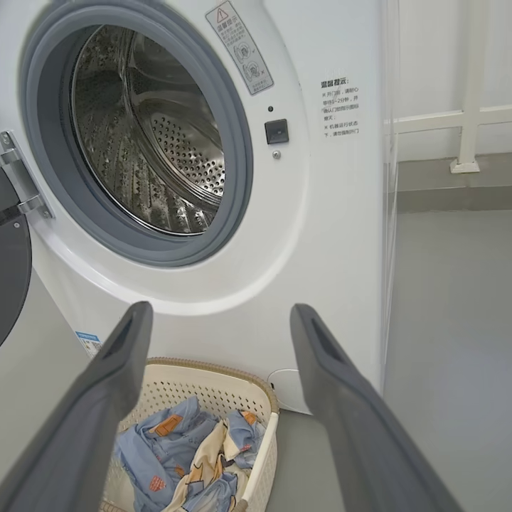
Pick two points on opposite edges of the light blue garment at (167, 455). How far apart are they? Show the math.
True size ≈ 12.2 cm
Edges: (130, 477), (211, 430)
Size in the image = √((211 − 130)² + (477 − 430)²) = 94 px
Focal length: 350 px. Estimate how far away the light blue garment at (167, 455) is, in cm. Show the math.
Depth = focal length × true size / size in the image = 350 × 12.2 / 94 = 45.4 cm
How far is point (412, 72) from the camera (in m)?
0.898
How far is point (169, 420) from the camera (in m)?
0.463
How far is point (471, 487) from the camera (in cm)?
40.8
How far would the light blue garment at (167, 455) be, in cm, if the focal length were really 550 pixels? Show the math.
Depth = focal length × true size / size in the image = 550 × 12.2 / 94 = 71.4 cm
